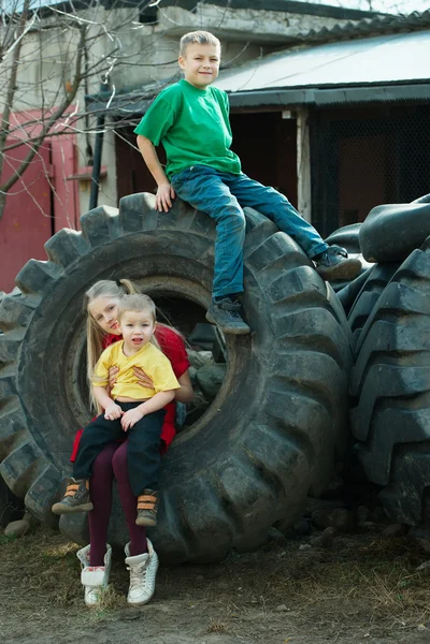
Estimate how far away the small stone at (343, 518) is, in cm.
851.3
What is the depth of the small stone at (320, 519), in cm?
862.4
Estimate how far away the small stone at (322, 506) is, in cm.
907.8
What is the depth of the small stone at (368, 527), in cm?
852.0
